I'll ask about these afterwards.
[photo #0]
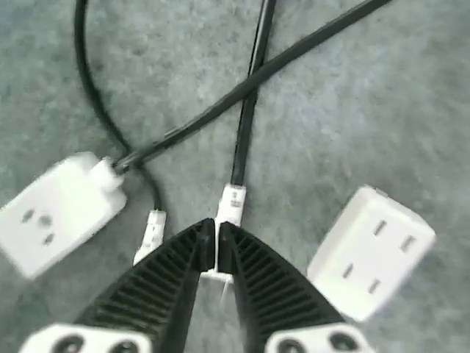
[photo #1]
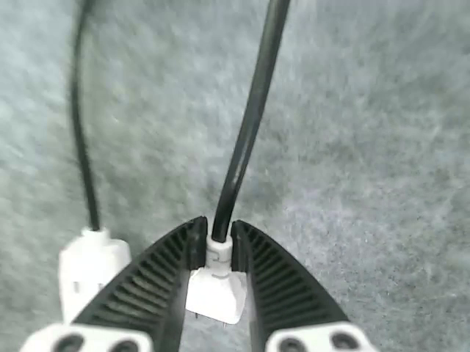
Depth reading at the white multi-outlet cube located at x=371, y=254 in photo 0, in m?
0.139 metres

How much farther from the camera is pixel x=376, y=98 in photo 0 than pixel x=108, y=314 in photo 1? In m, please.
0.075 metres

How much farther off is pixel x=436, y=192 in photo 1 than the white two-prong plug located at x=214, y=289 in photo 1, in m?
0.041 metres

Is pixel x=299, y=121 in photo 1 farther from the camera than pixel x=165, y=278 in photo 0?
yes

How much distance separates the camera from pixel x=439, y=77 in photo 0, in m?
0.156 metres

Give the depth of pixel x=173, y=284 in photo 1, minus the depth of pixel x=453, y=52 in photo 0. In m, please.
-0.058 metres

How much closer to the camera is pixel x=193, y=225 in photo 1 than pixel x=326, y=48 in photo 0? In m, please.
0.029 metres

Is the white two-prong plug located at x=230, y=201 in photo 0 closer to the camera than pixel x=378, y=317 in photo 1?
yes

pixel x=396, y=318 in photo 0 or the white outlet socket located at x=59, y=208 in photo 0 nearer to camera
the white outlet socket located at x=59, y=208 in photo 0

